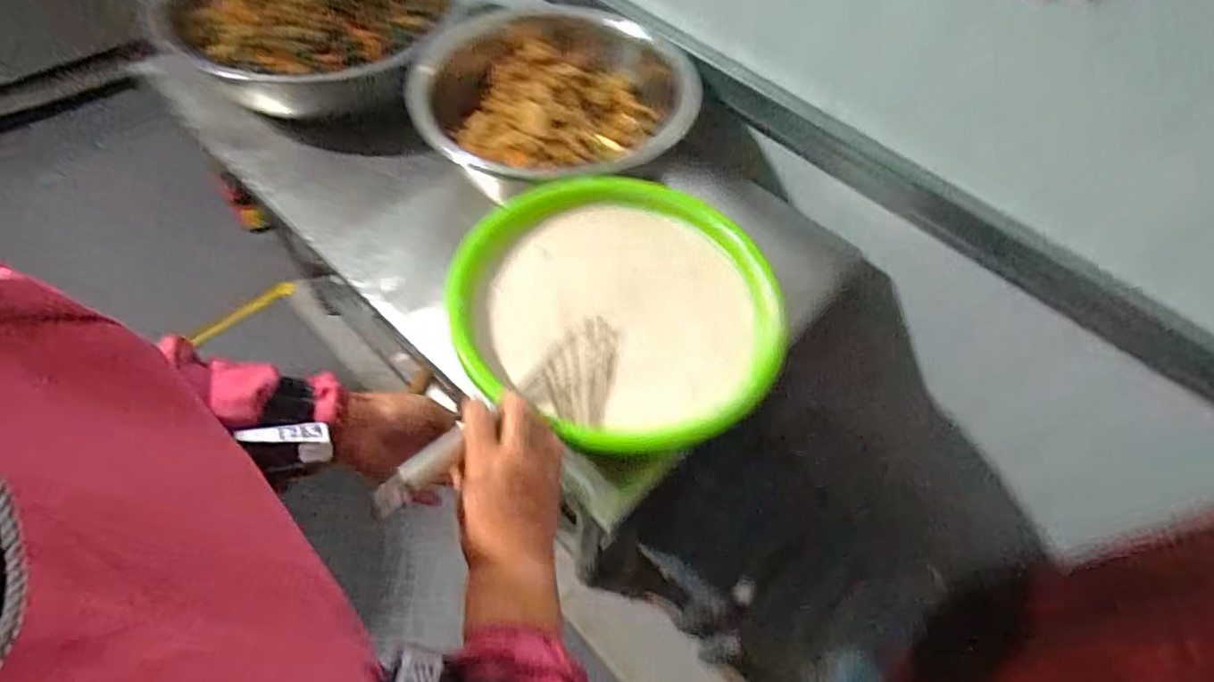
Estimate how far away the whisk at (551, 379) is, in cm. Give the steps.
Opposite edges: (382, 518), (614, 328)
True size ≈ 27.8 cm
Apparent size = √((614 − 382)² + (518 − 328)²) = 300 px
Focal length ≈ 590 px
Depth = focal length × true size ÷ apparent size = 590 × 27.8 ÷ 300 = 54.7 cm
